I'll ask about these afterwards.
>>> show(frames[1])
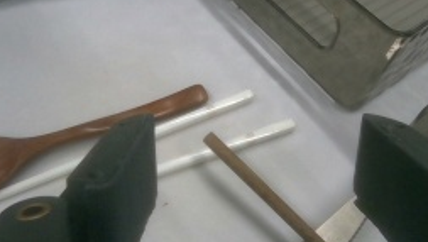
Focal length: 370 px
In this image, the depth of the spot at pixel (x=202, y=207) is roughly 8.4 in.
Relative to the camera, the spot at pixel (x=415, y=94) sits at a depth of 10.3 in.
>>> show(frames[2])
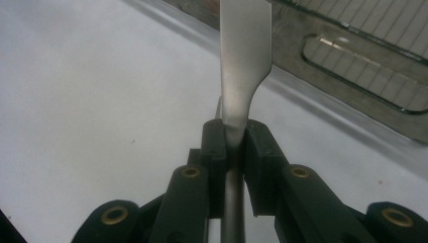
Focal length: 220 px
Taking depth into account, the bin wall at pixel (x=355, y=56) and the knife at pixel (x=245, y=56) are 3.1 in apart.
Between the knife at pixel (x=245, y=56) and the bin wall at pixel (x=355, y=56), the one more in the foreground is the knife.
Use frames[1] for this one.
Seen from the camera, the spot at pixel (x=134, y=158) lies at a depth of 3.3 in.
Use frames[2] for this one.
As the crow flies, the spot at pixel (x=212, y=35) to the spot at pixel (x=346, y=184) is 6.9 in.
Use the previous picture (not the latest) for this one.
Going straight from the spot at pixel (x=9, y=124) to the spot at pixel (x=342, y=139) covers 8.4 in.
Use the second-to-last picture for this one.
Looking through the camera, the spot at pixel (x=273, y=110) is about 9.8 in away.
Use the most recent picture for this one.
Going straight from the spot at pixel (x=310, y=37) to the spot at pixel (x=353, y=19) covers 3.7 in.
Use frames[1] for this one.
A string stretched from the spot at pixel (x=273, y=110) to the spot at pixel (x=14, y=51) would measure 7.4 in.
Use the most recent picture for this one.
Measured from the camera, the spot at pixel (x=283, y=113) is 7.4 in away.
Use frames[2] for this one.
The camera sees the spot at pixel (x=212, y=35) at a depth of 8.5 in.
